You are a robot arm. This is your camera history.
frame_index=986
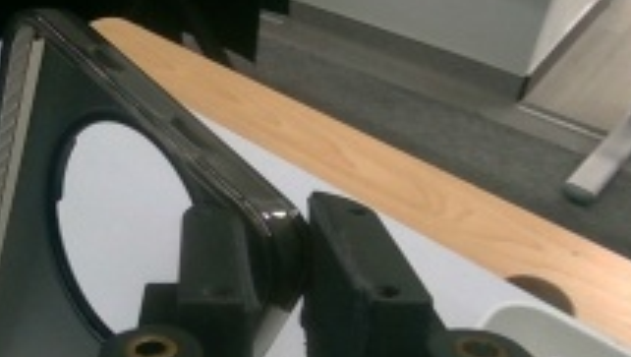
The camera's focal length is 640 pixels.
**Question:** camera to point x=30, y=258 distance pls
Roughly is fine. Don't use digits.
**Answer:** fifteen centimetres

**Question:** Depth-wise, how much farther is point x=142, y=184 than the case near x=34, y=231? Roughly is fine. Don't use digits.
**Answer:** thirty-three centimetres

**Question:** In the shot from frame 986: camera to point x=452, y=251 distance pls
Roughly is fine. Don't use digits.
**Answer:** forty-six centimetres

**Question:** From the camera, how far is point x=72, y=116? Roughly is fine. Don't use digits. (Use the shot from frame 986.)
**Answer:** thirteen centimetres

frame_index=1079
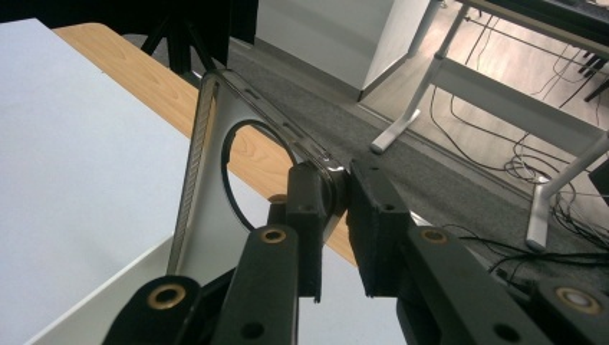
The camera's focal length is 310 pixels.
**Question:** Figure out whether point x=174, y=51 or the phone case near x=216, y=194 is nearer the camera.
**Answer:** the phone case near x=216, y=194

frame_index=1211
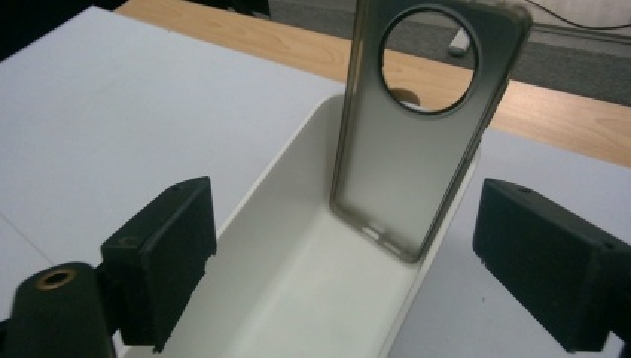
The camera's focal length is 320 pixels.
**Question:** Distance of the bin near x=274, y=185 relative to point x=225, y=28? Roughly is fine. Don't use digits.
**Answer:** forty centimetres

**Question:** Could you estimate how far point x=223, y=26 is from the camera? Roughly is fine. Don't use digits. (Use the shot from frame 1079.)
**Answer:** one hundred thirty-seven centimetres

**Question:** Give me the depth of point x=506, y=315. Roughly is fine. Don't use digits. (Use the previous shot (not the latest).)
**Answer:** five centimetres

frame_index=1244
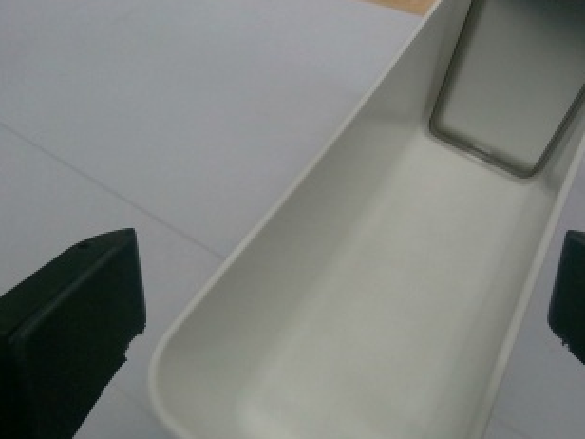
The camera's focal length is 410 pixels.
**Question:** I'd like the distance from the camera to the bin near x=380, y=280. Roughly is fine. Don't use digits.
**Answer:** twenty-four centimetres

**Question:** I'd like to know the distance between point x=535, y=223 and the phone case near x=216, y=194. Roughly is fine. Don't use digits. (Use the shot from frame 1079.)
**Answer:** one hundred sixty-three centimetres

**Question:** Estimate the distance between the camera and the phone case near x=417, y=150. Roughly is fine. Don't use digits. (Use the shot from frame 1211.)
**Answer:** nineteen centimetres

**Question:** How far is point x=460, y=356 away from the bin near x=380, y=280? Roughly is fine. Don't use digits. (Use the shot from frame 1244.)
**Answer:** six centimetres

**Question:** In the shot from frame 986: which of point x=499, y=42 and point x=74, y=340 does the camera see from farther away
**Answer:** point x=499, y=42

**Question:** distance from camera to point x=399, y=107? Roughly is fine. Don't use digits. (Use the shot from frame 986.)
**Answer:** one hundred seventy-nine centimetres

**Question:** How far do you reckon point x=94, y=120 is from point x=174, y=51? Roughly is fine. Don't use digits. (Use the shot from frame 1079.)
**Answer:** one hundred thirty-two centimetres

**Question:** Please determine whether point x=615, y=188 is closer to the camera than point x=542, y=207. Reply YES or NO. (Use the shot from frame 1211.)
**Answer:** NO

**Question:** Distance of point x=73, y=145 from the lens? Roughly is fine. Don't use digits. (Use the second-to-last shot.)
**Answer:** thirty-six centimetres

